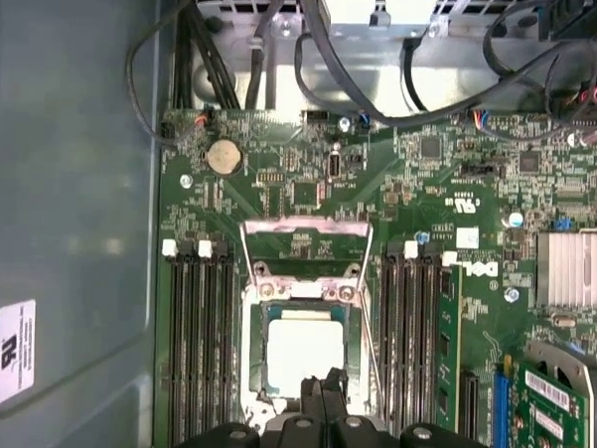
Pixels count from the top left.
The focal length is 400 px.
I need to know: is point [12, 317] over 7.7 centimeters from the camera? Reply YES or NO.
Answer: YES
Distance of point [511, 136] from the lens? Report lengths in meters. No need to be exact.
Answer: 0.24 meters from the camera.
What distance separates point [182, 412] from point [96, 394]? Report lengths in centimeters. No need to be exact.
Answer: roughly 7 centimeters
